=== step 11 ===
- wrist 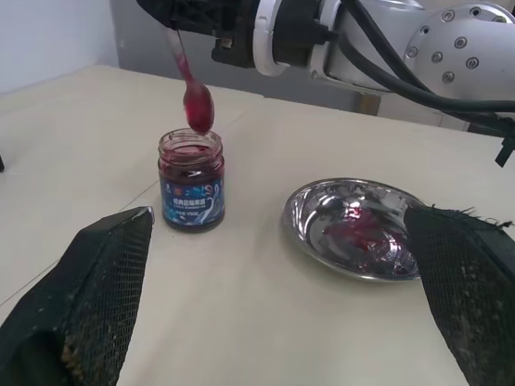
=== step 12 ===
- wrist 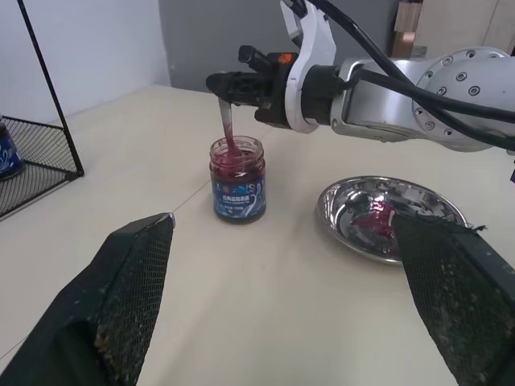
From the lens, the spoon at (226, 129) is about 332mm away.
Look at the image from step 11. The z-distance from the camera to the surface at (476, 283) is 71mm.
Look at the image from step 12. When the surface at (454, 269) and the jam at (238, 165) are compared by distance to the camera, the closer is the surface at (454, 269).
